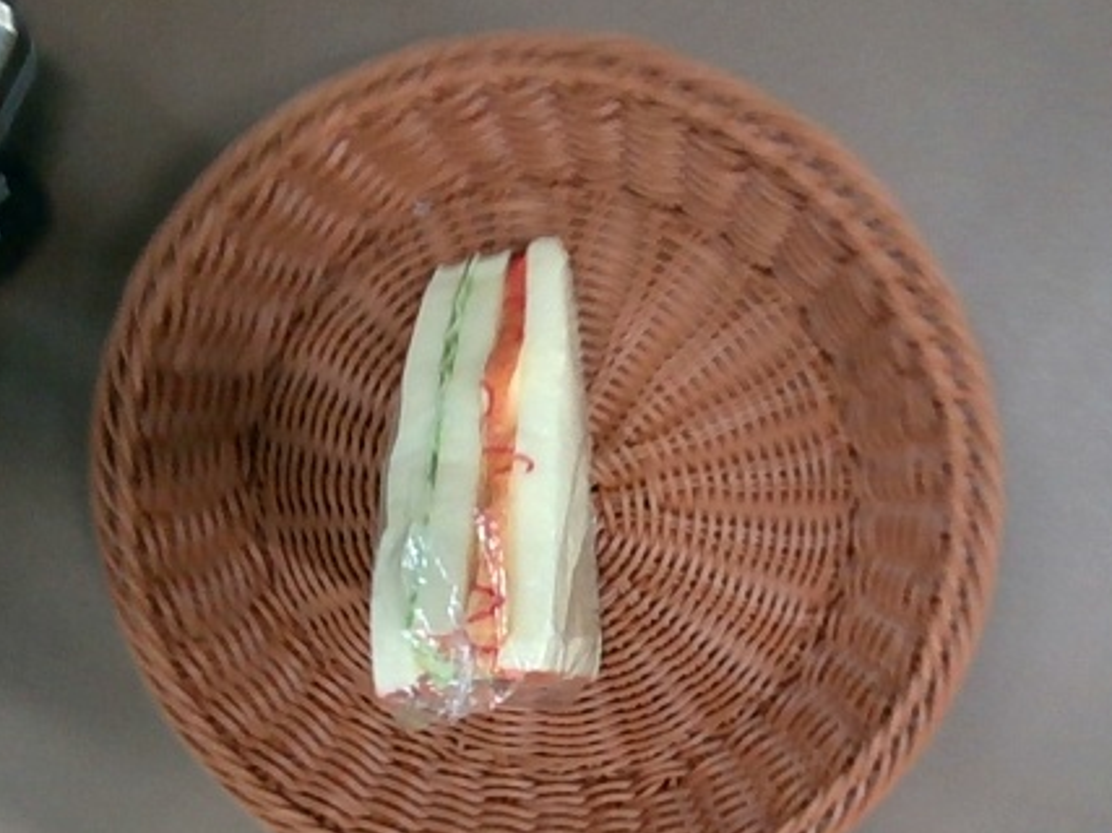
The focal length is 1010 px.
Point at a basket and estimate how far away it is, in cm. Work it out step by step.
Location: (816, 423)
Edges: (92, 481), (1001, 481)
Apparent size = 1001 - 92 = 909 px
True size ~ 29.0 cm
Depth = focal length * true size / apparent size = 1010 * 29.0 / 909 = 32.2 cm
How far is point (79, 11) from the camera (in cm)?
34.6
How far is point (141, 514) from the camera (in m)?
0.337
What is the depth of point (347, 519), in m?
0.369
